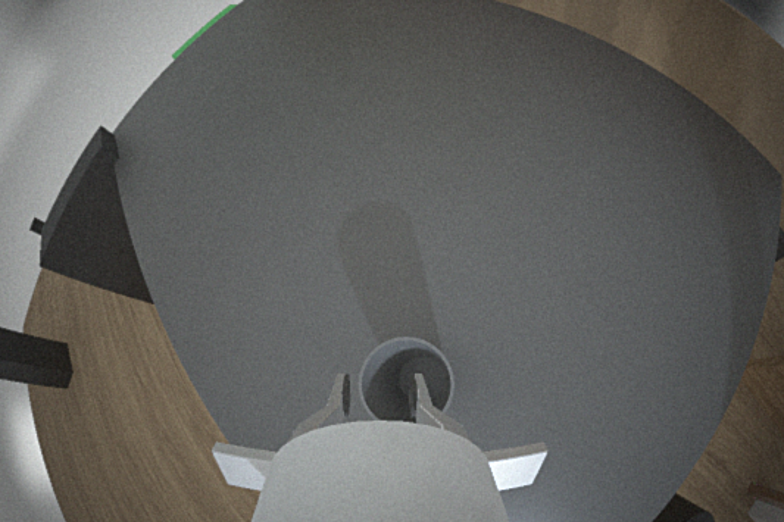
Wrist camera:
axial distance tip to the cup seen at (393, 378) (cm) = 16
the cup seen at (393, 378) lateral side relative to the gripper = right
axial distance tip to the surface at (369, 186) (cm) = 33
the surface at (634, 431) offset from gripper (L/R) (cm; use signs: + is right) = 31
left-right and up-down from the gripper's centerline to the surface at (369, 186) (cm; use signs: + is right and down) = [-1, -10]
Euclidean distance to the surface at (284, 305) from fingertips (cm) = 31
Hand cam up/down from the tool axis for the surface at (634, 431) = down
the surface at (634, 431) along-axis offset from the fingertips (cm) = 5
